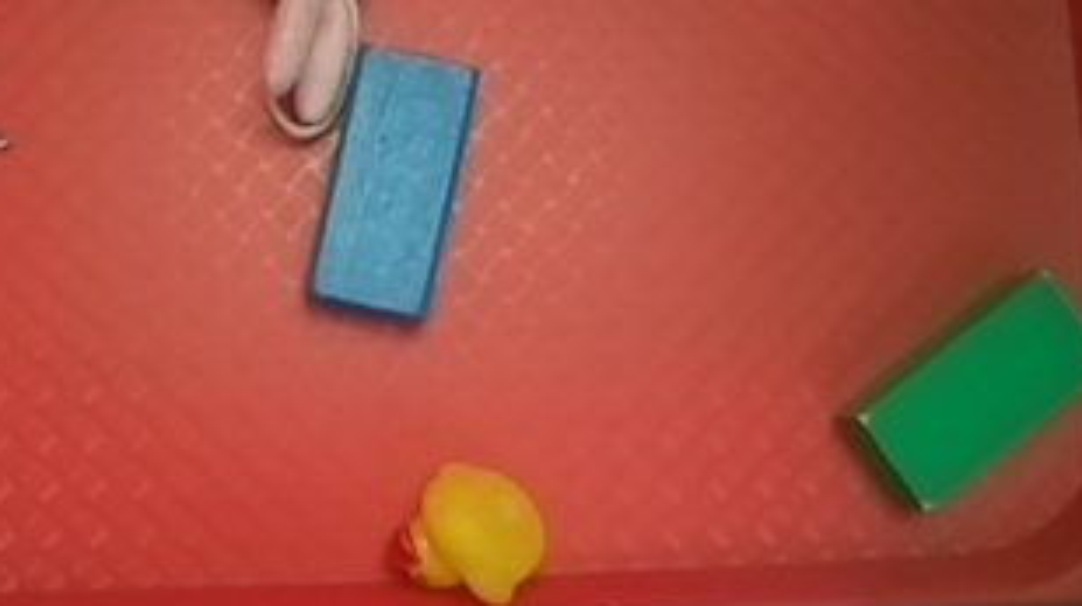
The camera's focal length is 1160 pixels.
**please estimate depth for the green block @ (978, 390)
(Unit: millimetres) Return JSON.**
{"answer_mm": 272}

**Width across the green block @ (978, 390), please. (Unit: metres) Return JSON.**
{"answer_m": 0.032}

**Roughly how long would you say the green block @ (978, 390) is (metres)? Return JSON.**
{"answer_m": 0.065}

